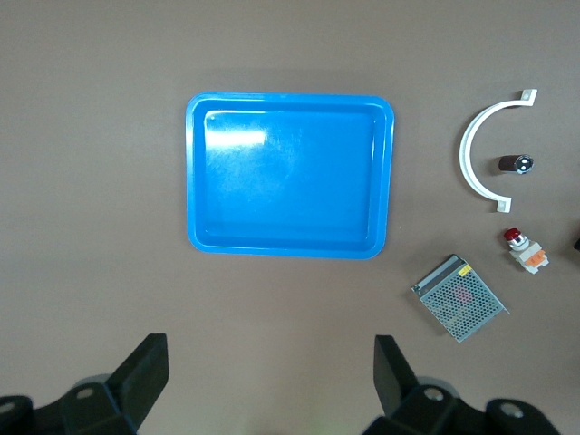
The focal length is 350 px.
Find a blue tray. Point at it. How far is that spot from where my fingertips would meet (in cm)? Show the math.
Where the fingertips would meet: pixel (270, 354), depth ~ 16.4 cm
Blue tray: pixel (288, 171), depth ~ 60.3 cm
Forward = object depth - fingertip depth = 60.3 - 16.4 = 43.9 cm
Right of the fingertips ~ 0.3 cm
Down from the fingertips ~ -14.7 cm
Total distance = sqrt(forward**2 + right**2 + down**2) = sqrt(43.9**2 + 0.3**2 + (-14.7)**2) = 46.3 cm
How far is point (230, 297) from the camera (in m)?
0.65
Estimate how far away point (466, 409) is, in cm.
10.6
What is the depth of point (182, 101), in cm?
59.0
